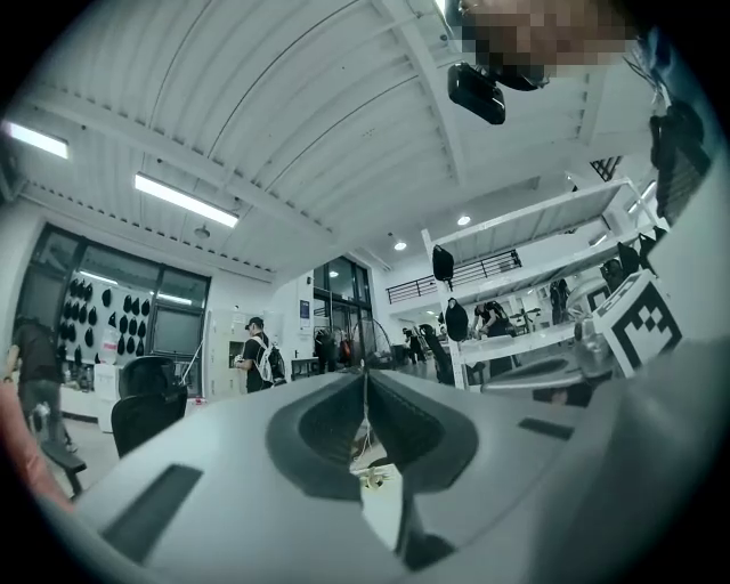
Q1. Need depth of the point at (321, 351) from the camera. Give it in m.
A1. 3.99

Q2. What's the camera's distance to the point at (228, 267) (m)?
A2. 2.74

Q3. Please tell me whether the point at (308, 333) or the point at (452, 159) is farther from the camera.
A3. point at (308, 333)

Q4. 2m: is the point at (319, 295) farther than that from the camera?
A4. yes

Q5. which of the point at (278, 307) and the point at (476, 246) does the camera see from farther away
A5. point at (278, 307)

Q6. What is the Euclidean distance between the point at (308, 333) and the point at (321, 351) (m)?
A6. 0.54

